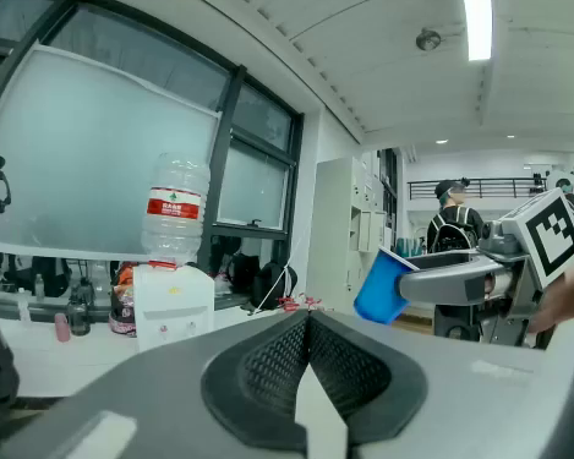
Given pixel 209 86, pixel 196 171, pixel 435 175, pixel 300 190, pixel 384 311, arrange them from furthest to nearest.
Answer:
1. pixel 435 175
2. pixel 300 190
3. pixel 209 86
4. pixel 196 171
5. pixel 384 311

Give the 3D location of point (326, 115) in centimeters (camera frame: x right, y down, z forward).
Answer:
(46.1, -141.1, 202.4)

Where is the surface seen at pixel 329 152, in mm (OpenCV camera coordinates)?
(505, -934, 2081)

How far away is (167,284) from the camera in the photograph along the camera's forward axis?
0.58 meters

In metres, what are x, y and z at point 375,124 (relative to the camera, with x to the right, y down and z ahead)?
(1.390, -1.708, 2.521)

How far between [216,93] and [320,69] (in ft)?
3.98

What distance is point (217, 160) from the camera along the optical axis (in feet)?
4.48

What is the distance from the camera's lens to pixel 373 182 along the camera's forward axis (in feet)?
6.50

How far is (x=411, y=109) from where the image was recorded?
1.99m

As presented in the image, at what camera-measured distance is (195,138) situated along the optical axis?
1.30 metres

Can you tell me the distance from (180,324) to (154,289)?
0.617 ft

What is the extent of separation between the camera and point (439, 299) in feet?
0.38

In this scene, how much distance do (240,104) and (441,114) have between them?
2725 mm

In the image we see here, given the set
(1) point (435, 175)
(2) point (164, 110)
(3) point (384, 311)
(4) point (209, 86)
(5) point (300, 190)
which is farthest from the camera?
(1) point (435, 175)

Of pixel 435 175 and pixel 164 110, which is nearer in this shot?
pixel 164 110

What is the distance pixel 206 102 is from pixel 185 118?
26.5 centimetres

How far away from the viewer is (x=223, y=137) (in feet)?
4.54

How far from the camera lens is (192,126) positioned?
1.27 meters

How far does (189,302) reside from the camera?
2.060 feet

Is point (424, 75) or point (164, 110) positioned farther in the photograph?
point (424, 75)

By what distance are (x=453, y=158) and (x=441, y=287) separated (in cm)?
823.4

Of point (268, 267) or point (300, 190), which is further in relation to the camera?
point (300, 190)

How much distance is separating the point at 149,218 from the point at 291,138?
6.254 ft
